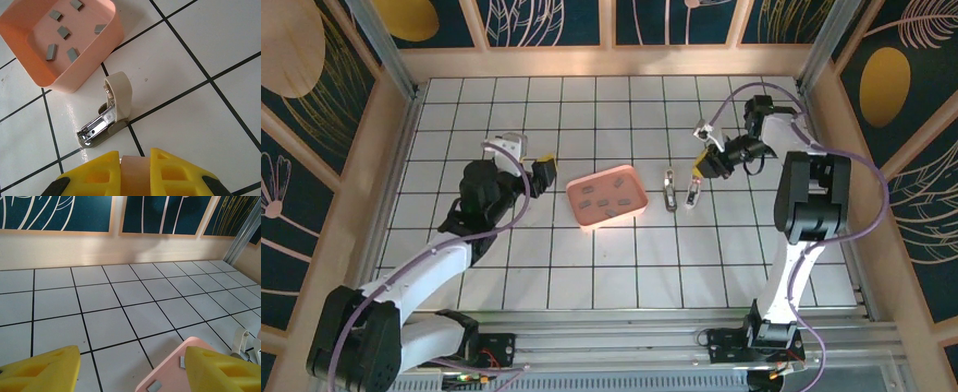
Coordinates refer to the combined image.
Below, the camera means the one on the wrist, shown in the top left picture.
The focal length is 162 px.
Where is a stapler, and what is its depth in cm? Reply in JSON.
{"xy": [109, 118], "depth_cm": 17.0}
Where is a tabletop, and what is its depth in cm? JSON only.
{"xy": [195, 122], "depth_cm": 16.3}
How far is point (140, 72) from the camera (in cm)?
19.8
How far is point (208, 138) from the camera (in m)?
0.15
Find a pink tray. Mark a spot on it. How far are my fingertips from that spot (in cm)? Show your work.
Where the fingertips would meet: pixel (133, 159), depth ≈ 9.3 cm
Pink tray: pixel (93, 61), depth ≈ 20.1 cm
Forward = object depth - fingertip depth = 20.1 - 9.3 = 10.8 cm
Right of the fingertips ≈ -4.8 cm
Down from the fingertips ≈ -8.2 cm
Total distance = √(forward² + right² + down²) = √(10.8² + (-4.8)² + (-8.2)²) = 14.4 cm
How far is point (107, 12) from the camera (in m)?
0.22
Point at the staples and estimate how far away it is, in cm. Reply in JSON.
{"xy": [63, 31], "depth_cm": 25.3}
